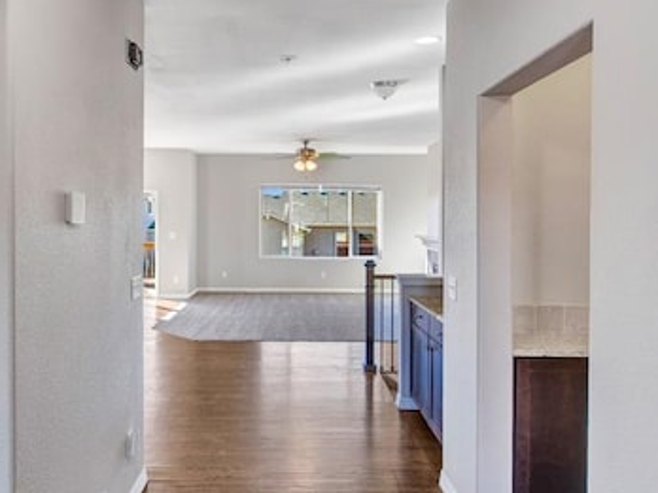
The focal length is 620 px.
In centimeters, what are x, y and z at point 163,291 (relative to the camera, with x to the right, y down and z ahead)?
(-320, 88, 1167)

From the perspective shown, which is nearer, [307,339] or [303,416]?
[303,416]

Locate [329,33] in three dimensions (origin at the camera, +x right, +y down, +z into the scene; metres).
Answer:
(-0.01, -1.33, 4.01)

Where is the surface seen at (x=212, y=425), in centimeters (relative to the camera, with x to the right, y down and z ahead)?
(-85, 131, 443)

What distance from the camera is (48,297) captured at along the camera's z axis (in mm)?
1958

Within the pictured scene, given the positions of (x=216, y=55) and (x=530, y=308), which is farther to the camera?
(x=216, y=55)

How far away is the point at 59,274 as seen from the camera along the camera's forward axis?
207 cm

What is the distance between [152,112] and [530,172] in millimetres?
4967

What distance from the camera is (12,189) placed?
5.55 feet

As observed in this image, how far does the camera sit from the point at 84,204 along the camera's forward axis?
2.30 m

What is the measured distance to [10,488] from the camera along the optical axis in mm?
1665

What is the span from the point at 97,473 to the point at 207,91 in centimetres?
423

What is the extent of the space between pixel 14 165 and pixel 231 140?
8314 mm

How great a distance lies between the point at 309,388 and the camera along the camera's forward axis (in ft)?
18.4

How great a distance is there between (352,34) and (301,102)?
8.61ft

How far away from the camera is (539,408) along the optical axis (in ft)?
9.89

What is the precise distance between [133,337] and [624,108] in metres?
2.37

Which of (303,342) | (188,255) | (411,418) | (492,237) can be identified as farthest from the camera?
(188,255)

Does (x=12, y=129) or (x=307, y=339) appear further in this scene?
(x=307, y=339)

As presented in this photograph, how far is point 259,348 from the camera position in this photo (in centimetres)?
729

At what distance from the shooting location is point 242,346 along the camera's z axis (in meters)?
7.36

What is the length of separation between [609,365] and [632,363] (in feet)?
0.38

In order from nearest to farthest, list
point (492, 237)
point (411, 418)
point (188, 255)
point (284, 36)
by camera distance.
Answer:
point (492, 237) → point (284, 36) → point (411, 418) → point (188, 255)
